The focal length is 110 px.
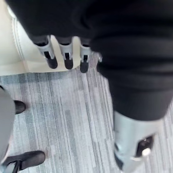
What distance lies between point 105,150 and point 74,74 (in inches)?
18.99

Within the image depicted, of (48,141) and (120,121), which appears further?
(48,141)

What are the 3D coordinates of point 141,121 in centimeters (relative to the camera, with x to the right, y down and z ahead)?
(3.8, 2.4, 7.6)

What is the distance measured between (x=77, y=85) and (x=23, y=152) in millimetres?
410

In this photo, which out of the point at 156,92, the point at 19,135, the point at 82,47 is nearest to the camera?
the point at 156,92

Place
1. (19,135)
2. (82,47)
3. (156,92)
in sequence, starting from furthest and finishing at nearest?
1. (19,135)
2. (82,47)
3. (156,92)

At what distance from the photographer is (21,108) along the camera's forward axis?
1.620 feet

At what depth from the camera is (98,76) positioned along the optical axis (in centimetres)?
66.7

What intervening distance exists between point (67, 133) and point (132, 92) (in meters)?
0.57

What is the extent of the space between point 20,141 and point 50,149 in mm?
143

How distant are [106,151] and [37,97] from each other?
20.00 inches

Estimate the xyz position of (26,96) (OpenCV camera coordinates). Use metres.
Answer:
(-0.290, 0.048, 0.511)

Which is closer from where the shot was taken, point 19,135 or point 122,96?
point 122,96

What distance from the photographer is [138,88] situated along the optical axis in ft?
0.22

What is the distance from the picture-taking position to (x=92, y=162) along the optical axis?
605 millimetres

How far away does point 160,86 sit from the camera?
0.211 feet

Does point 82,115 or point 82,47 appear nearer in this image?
point 82,47

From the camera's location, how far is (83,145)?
0.59m

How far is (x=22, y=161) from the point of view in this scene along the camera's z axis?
466 mm

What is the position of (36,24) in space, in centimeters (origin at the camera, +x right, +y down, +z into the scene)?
(-2.9, -3.5, 6.2)

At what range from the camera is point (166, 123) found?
0.88m

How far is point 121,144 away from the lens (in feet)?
0.30

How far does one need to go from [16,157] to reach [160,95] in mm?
630
